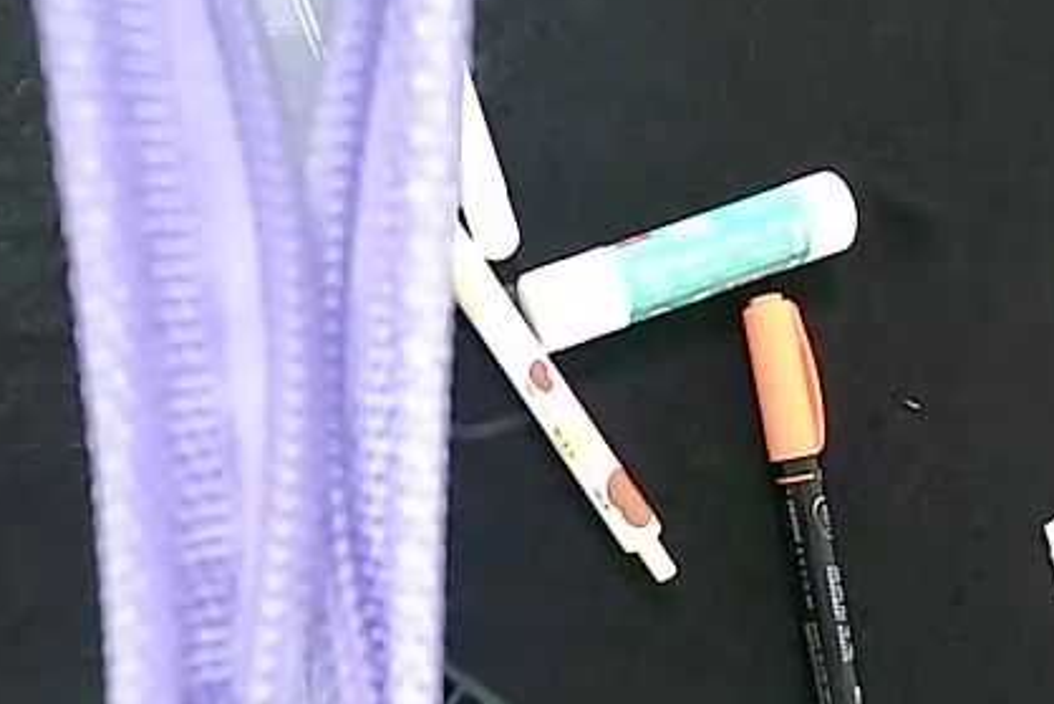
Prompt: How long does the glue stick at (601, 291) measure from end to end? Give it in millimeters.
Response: Roughly 81 millimeters.

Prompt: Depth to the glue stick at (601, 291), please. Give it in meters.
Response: Roughly 0.266 meters.

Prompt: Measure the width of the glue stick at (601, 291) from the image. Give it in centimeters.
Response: Roughly 1.8 centimeters.

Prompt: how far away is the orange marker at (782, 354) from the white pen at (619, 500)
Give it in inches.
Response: Roughly 2.1 inches.

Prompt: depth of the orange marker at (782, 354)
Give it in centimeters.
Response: Roughly 27.5 centimeters.

